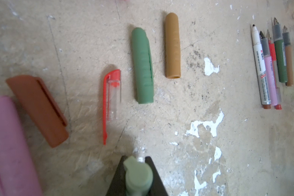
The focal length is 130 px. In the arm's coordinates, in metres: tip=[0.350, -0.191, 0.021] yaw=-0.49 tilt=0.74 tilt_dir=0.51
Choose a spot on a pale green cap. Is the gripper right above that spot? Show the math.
Pale green cap: pixel (138, 178)
Spot straight below the gripper: (132, 161)
Offset right in the image ≈ -0.013 m (measured in the arm's xy plane; from this camera angle, the point appears right of the landing spot)
Offset up in the image ≈ 0.005 m (measured in the arm's xy plane; from this camera angle, the point appears below the landing spot)
Image right, in the arm's axes = (cos(yaw), sin(yaw)) = (cos(-0.49), sin(-0.49)) = (0.882, -0.471)
Image up, in the arm's axes = (-sin(yaw), cos(yaw)) = (0.471, 0.882)
Move = offset right · image right + offset up · image up = -0.013 · (0.882, -0.471) + 0.005 · (0.471, 0.882) = (-0.009, 0.011) m
Target = tip + move = (0.350, -0.191) + (-0.009, 0.011) = (0.341, -0.180) m
Distance to move = √((-0.009)² + 0.011²) = 0.014 m
Lined up (within 0.02 m)? 0.014 < 0.02, so yes
